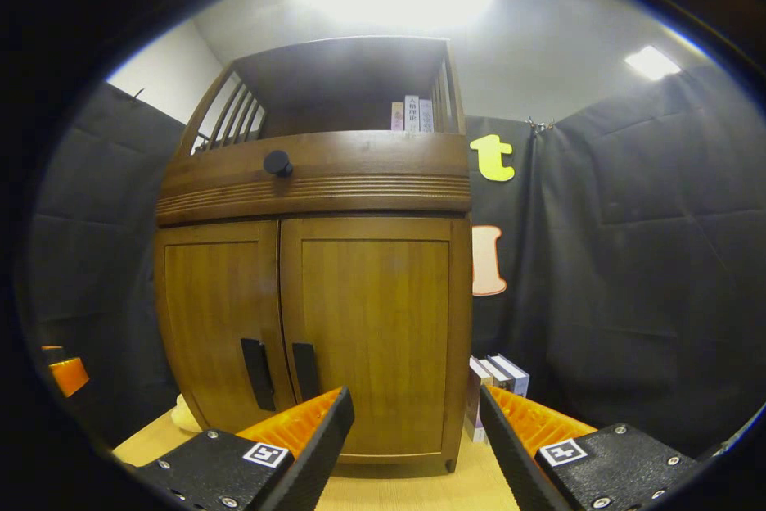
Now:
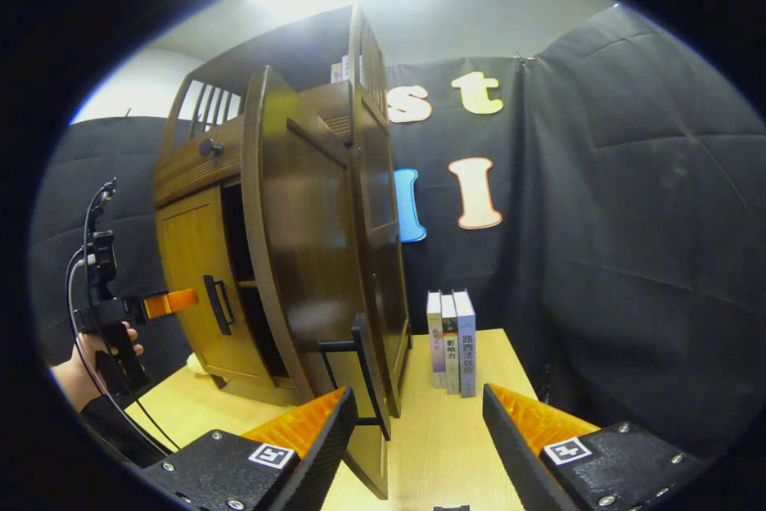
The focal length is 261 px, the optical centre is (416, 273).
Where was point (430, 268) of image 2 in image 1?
hidden
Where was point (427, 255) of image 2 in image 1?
hidden
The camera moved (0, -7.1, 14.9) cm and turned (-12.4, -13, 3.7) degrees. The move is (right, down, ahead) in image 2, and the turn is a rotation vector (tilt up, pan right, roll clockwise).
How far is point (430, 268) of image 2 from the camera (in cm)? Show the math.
Match in image 1: hidden, so can't triangulate
Estimated depth ~ 94.2 cm
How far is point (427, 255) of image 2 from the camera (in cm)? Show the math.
Match in image 1: hidden, so can't triangulate
Estimated depth ~ 93.0 cm
